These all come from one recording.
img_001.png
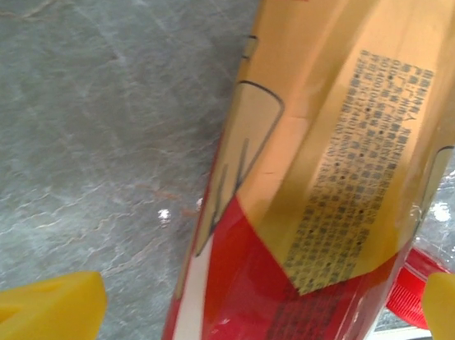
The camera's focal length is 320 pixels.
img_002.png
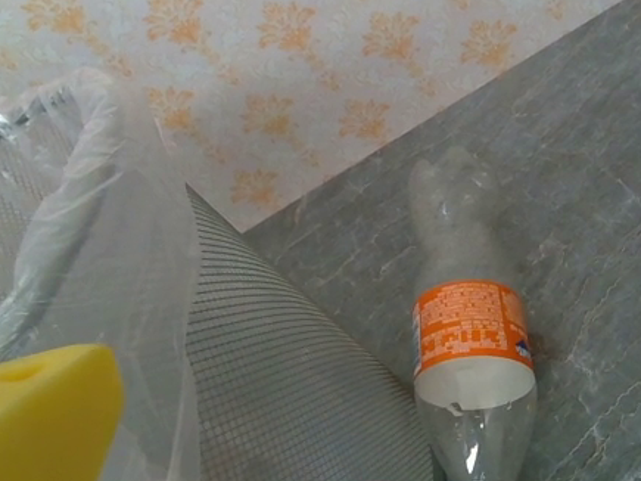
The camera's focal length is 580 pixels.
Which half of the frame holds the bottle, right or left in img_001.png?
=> Right.
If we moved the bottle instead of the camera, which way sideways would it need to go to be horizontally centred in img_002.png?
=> Left.
